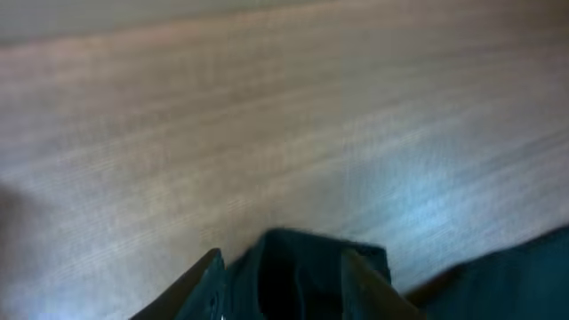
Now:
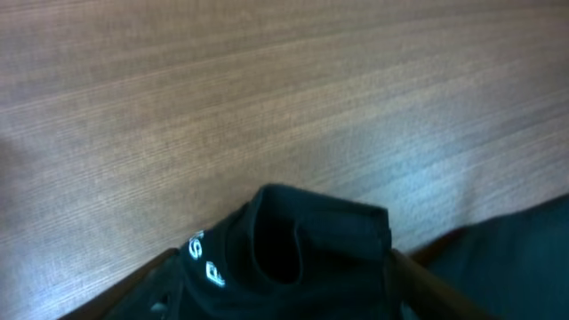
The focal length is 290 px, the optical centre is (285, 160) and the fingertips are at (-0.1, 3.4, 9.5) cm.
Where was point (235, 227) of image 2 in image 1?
[240, 274]
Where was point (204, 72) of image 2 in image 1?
[210, 123]
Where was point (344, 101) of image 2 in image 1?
[340, 145]
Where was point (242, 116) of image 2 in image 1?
[245, 163]
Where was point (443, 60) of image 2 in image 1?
[432, 103]
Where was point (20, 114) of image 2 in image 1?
[43, 170]
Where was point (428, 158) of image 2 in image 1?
[423, 196]
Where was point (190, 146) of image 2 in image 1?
[197, 192]
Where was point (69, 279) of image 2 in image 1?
out of view
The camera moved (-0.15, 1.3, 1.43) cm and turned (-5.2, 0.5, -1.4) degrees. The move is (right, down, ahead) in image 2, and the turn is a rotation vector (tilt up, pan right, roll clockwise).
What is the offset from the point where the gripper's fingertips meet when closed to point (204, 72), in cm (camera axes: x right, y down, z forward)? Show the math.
In image 1: (210, 123)
Lens distortion: small
Without the rotation = (210, 123) rotated by (5.2, -0.5, 1.4) degrees = (207, 94)
Parallax in y = 94 - 72 = 22 px
Pixels from centre = 94 - 160 = -66 px
Depth = (focal length * move down - pixels from centre * move ahead) / parallax = (290 * 1.3 - (-66) * 1.43) / 22 = (377 - (-94.38)) / 22 = 471.38 / 22 = 21.4 cm
Right of the camera = (x - centre x) * depth / focal length = (204 - 285) * 21.4 / 290 = -6.0 cm
Down from the camera = (y - centre y) * depth / focal length = (72 - 160) * 21.4 / 290 = -6.5 cm
From the fingertips = (right, down, depth) - fingertips = (-6.0, -6.5, 21.4) - (-0.1, 3.4, 9.5) = (-5.9, -9.9, 11.9) cm
Between the fingers? no
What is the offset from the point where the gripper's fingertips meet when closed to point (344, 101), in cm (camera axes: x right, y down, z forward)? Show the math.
In image 1: (340, 145)
Lens distortion: small
Without the rotation = (340, 145) rotated by (5.2, -0.5, 1.4) degrees = (339, 120)
Parallax in y = 120 - 101 = 19 px
Pixels from centre = 120 - 160 = -40 px
Depth = (focal length * move down - pixels from centre * move ahead) / parallax = (290 * 1.3 - (-40) * 1.43) / 19 = (377 - (-57.2)) / 19 = 434.2 / 19 = 22.9 cm
Right of the camera = (x - centre x) * depth / focal length = (344 - 285) * 22.9 / 290 = 4.7 cm
Down from the camera = (y - centre y) * depth / focal length = (101 - 160) * 22.9 / 290 = -4.7 cm
From the fingertips = (right, down, depth) - fingertips = (4.7, -4.7, 22.9) - (-0.1, 3.4, 9.5) = (4.8, -8.1, 13.4) cm
Between the fingers? no
